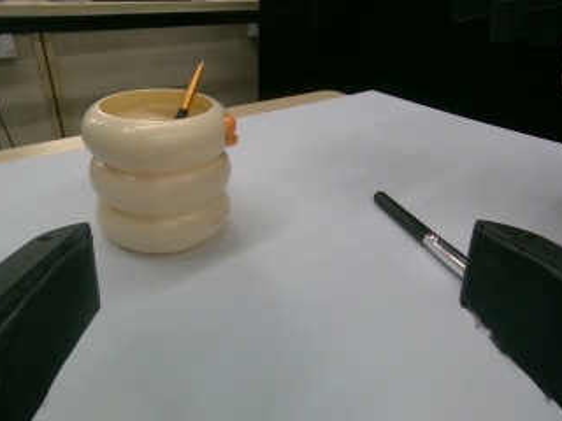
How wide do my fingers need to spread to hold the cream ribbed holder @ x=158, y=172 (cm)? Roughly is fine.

9 cm

